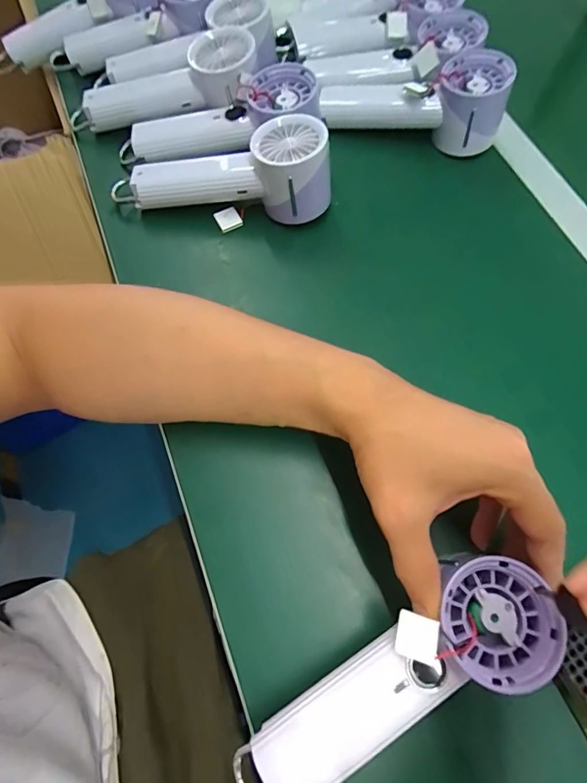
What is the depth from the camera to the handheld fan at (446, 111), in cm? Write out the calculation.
Opposite edges: (326, 123), (517, 72)
Actual size across the view: about 19.0 cm
Size in the image = sqrt((517 - 326)^2 + (123 - 72)^2) = 198 px
Focal length: about 420 px
Depth = focal length * actual size / size in the image = 420 * 19.0 / 198 = 40.3 cm
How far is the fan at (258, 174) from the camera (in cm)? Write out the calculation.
Opposite edges: (111, 189), (331, 188)
Actual size across the view: about 19.4 cm
Size in the image = sqrt((331 - 111)^2 + (189 - 188)^2) = 220 px
Depth = focal length * actual size / size in the image = 420 * 19.4 / 220 = 37.0 cm
